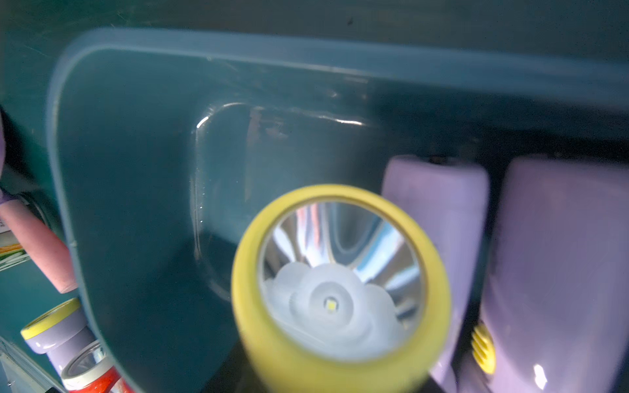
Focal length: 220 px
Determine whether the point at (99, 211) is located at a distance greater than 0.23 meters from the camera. No
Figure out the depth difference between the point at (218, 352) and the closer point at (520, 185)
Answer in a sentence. Seen from the camera, the point at (218, 352) lies further off than the point at (520, 185) by about 0.065 meters.
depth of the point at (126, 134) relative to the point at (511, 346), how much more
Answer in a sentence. From the camera, the point at (126, 134) is more distant than the point at (511, 346) by 0.028 meters.
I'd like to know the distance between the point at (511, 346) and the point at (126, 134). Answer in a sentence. A straight line from the point at (511, 346) to the point at (126, 134) would be 0.179 meters long.
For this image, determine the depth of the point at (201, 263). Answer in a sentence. The depth at the point at (201, 263) is 0.166 meters.
